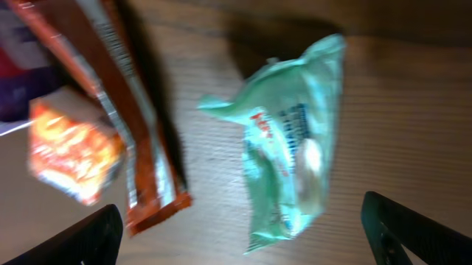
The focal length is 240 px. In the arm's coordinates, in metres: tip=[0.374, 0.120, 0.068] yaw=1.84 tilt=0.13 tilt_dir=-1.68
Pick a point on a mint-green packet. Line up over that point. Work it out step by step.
Mint-green packet: at (295, 147)
Spot straight below the gripper: (248, 140)
Offset right in the picture ≈ 0.026 m
Offset up in the picture ≈ 0.018 m (as if seen from straight overhead; perspective puts the point's pixel below the landing spot)
Picture right, in the arm's axes = (cos(yaw), sin(yaw)) = (cos(1.84), sin(1.84)) = (-0.266, 0.964)
Picture up, in the arm's axes = (-sin(yaw), cos(yaw)) = (-0.964, -0.266)
Move = offset right * picture right + offset up * picture up = 0.026 * (-0.266, 0.964) + 0.018 * (-0.964, -0.266) = (-0.024, 0.020) m
Goal = tip + move = (0.374, 0.120) + (-0.024, 0.020) = (0.350, 0.140) m
Distance to move = sqrt((-0.024)^2 + 0.020^2) = 0.031 m
Lined up before moving (within 0.02 m)? 0.031 >= 0.02, so no
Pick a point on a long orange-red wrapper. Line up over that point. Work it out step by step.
Long orange-red wrapper: at (126, 103)
Spot straight below the gripper: (248, 140)
Offset right in the picture ≈ -0.065 m
Offset up in the picture ≈ 0.034 m
Picture right, in the arm's axes = (cos(yaw), sin(yaw)) = (cos(1.84), sin(1.84)) = (-0.266, 0.964)
Picture up, in the arm's axes = (-sin(yaw), cos(yaw)) = (-0.964, -0.266)
Move = offset right * picture right + offset up * picture up = -0.065 * (-0.266, 0.964) + 0.034 * (-0.964, -0.266) = (-0.015, -0.072) m
Goal = tip + move = (0.374, 0.120) + (-0.015, -0.072) = (0.359, 0.048) m
Distance to move = sqrt((-0.015)^2 + (-0.072)^2) = 0.074 m
Lined up before moving (within 0.02 m)? 0.074 >= 0.02, so no
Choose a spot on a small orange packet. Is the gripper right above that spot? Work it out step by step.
Small orange packet: at (74, 150)
Spot straight below the gripper: (248, 140)
Offset right in the picture ≈ -0.105 m
Offset up in the picture ≈ 0.002 m
Picture right, in the arm's axes = (cos(yaw), sin(yaw)) = (cos(1.84), sin(1.84)) = (-0.266, 0.964)
Picture up, in the arm's axes = (-sin(yaw), cos(yaw)) = (-0.964, -0.266)
Move = offset right * picture right + offset up * picture up = -0.105 * (-0.266, 0.964) + 0.002 * (-0.964, -0.266) = (0.026, -0.102) m
Goal = tip + move = (0.374, 0.120) + (0.026, -0.102) = (0.400, 0.018) m
Distance to move = sqrt(0.026^2 + (-0.102)^2) = 0.105 m
Lined up (within 0.02 m)? 0.105 >= 0.02, so no
